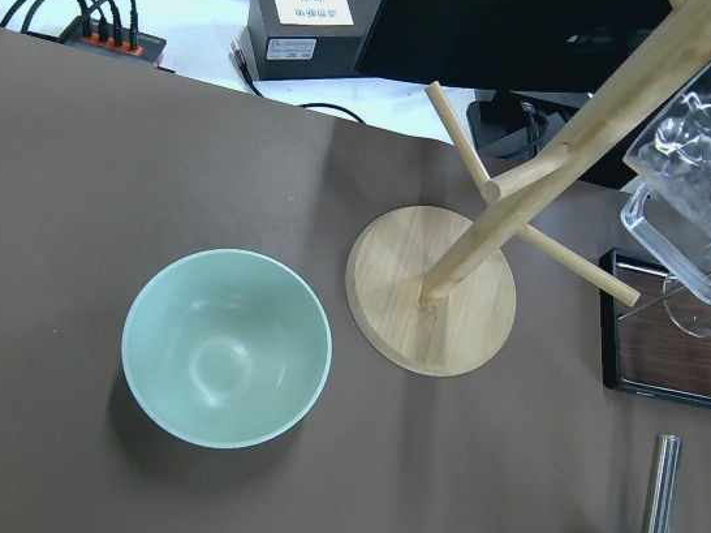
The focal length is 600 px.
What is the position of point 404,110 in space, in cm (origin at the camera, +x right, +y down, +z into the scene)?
(5.7, -18.3, 71.0)

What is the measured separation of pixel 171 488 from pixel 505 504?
246 mm

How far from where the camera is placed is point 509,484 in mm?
460

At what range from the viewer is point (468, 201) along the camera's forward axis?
0.554 metres

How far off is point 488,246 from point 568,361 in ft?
0.573

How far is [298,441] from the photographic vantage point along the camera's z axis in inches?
17.06

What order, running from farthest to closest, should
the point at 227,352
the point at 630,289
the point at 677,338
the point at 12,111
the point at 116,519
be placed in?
the point at 677,338 → the point at 12,111 → the point at 227,352 → the point at 116,519 → the point at 630,289

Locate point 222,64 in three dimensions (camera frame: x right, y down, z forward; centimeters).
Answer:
(-14.6, -22.1, 66.7)

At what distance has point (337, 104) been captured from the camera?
0.688 metres

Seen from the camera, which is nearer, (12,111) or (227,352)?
(227,352)

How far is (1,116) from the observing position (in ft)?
1.550

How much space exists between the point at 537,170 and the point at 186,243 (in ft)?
0.955

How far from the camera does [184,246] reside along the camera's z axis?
1.538 ft

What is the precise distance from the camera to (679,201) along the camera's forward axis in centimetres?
26.1

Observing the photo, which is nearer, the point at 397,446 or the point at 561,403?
the point at 397,446

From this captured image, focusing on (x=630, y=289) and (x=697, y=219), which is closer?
(x=697, y=219)

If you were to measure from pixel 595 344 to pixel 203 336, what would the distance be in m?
0.337

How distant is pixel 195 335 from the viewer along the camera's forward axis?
1.406 ft

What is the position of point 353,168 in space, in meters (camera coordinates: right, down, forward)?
(-0.002, -0.086, 0.536)

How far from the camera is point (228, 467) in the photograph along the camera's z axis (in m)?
0.415

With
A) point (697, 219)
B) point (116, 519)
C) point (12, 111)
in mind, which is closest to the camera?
point (697, 219)

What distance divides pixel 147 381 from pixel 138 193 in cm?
16.4

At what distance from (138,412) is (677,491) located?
0.434m
